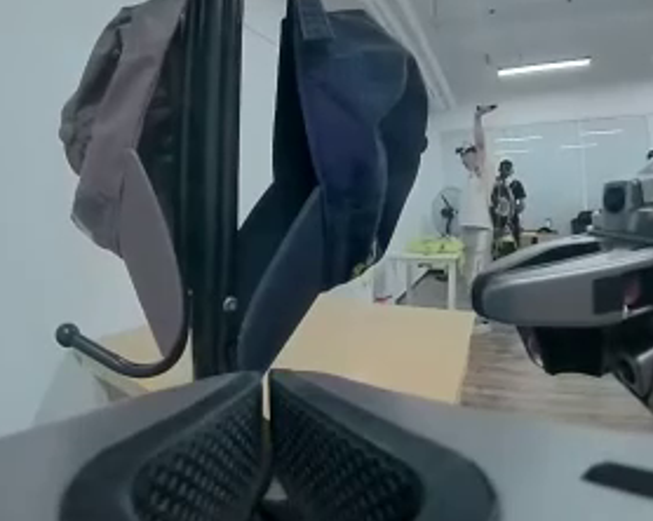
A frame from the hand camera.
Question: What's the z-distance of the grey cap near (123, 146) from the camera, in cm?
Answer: 18 centimetres.

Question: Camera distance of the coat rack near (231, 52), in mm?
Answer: 208 millimetres.

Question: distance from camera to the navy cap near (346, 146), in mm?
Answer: 196 millimetres.

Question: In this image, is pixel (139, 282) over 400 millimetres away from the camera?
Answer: No.

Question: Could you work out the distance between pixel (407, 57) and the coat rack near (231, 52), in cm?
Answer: 12 centimetres.

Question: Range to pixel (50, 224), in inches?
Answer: 33 inches.

